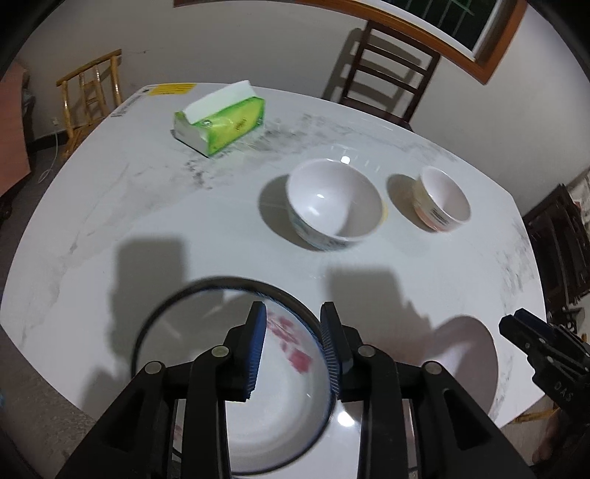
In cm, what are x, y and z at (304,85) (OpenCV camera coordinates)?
(5.2, -79.2, 88.0)

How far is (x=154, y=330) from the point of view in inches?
6.49

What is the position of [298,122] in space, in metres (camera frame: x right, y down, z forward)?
(0.008, -0.253, 0.399)

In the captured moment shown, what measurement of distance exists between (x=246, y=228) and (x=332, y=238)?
11.1 cm

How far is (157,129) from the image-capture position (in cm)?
33.7

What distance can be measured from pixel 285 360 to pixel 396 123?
3.338ft

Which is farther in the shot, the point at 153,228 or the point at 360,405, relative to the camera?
the point at 153,228

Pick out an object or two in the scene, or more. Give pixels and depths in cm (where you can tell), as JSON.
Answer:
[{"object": "green tissue box", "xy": [221, 123], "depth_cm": 28.8}, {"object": "wooden chair", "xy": [92, 95]}]

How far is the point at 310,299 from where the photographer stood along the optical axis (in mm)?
248

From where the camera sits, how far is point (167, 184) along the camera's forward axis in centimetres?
28.4

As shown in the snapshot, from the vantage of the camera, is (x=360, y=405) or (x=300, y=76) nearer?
(x=360, y=405)

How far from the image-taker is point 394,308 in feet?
0.86

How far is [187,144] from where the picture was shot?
0.32 metres

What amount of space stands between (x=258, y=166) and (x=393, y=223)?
22.3 centimetres

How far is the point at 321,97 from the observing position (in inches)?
36.69

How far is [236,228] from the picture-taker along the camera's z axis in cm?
27.2

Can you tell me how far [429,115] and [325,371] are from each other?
50.90 inches

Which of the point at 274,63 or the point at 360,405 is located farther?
the point at 274,63
